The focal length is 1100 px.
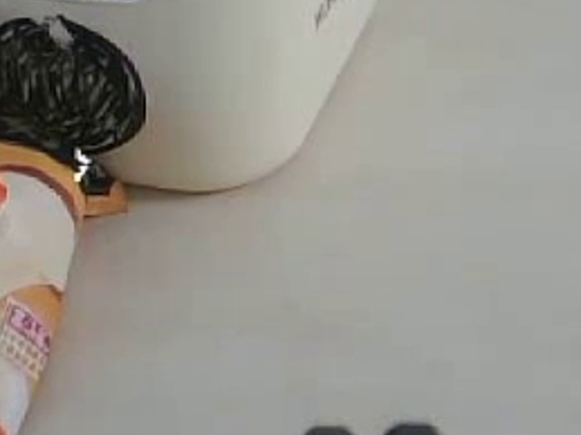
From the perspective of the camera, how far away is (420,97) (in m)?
0.534

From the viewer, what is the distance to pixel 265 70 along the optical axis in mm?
443

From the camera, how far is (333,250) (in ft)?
1.442

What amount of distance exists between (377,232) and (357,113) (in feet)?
0.313

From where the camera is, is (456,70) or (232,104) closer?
(232,104)

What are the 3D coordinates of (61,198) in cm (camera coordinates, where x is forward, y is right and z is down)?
(41.0, -8.2, -0.7)

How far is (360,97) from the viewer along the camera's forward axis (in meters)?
0.536

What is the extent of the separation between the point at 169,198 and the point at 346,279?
94 millimetres

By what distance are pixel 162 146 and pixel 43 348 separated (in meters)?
0.111

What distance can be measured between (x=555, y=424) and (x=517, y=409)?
0.014 metres

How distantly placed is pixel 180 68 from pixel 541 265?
15.9 centimetres

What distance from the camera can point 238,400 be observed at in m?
0.376

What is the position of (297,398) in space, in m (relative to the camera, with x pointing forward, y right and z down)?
(0.374, 0.002, 0.061)

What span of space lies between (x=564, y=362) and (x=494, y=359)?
2.4 cm

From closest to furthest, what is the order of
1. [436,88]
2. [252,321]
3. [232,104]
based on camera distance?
1. [252,321]
2. [232,104]
3. [436,88]

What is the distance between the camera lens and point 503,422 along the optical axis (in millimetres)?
359

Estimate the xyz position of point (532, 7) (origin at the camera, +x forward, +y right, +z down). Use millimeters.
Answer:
(608, 135, -117)

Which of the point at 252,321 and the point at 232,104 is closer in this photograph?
the point at 252,321

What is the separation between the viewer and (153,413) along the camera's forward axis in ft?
1.222

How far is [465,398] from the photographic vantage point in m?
0.369

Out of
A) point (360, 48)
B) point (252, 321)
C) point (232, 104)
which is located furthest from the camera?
point (360, 48)

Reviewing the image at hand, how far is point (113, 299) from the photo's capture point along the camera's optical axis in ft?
1.383
